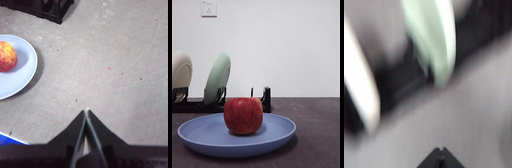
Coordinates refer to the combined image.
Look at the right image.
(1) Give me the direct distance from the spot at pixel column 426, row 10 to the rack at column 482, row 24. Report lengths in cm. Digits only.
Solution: 11.1
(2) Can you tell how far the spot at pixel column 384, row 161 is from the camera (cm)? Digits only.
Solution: 44.1
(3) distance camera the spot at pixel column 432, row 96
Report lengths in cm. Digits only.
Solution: 47.4
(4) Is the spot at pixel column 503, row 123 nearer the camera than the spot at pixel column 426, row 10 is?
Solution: Yes.
